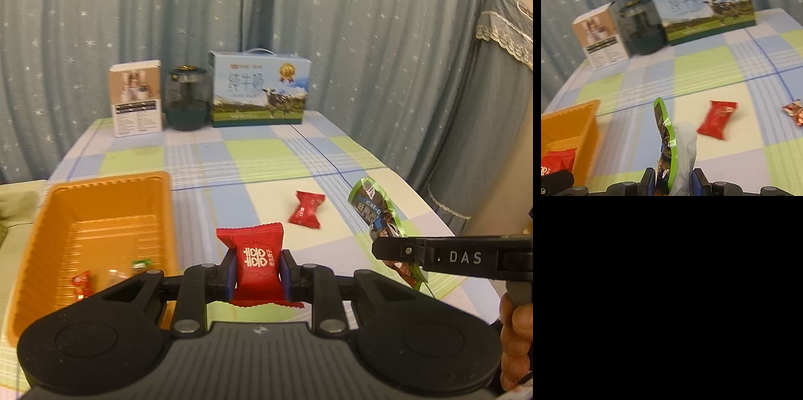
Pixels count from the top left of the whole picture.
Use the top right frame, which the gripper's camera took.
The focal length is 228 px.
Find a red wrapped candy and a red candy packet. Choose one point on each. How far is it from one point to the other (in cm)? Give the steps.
Red wrapped candy: pixel (716, 119), depth ≈ 35.0 cm
Red candy packet: pixel (557, 160), depth ≈ 19.3 cm
Offset in the image plane ≈ 18.1 cm
Depth offset = 35.0 - 19.3 = 15.7 cm
Total distance = sqrt(offset in the image plane^2 + depth offset^2) = sqrt(18.1^2 + 15.7^2) = 24.0 cm
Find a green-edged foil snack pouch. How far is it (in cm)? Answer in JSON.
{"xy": [674, 152], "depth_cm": 13.9}
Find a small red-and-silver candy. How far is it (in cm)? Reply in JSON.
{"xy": [797, 113], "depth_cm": 31.8}
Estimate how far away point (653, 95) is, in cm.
50.1
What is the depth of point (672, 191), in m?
0.126
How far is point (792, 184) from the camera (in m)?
0.255
